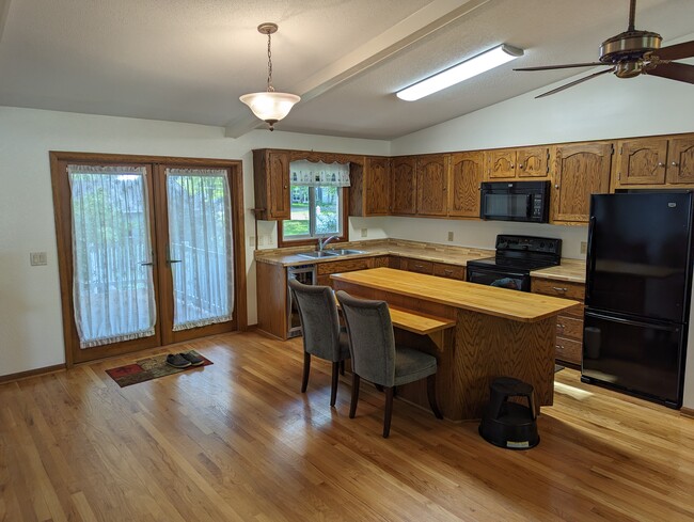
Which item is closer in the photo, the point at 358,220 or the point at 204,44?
the point at 204,44

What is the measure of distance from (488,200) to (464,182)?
47 centimetres

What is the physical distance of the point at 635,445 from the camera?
3.01m

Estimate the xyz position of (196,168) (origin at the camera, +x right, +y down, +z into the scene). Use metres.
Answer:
(-1.62, -1.00, 4.98)

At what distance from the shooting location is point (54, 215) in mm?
4129

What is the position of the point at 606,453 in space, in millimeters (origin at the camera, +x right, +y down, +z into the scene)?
(1646, 1216, 2924)

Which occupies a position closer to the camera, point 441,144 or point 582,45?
point 582,45

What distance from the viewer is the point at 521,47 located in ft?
12.1

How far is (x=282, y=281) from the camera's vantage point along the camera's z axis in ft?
16.6

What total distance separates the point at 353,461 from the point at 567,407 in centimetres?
180

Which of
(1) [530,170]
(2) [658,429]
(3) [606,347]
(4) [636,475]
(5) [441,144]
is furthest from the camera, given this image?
(5) [441,144]

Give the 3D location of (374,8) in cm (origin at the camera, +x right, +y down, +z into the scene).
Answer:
(17, -156, 284)

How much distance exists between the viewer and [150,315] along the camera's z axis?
15.8 ft

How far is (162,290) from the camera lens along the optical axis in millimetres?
4902

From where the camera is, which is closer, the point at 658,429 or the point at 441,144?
the point at 658,429

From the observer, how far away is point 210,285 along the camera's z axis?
523 cm

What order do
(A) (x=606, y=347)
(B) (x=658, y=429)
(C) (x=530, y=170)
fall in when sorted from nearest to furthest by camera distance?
(B) (x=658, y=429)
(A) (x=606, y=347)
(C) (x=530, y=170)

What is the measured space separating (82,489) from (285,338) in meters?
2.71

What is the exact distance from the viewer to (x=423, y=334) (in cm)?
319

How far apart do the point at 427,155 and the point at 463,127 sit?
602 mm

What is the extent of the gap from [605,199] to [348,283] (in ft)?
7.36

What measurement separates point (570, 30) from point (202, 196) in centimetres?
376

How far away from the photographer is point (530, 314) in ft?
9.32
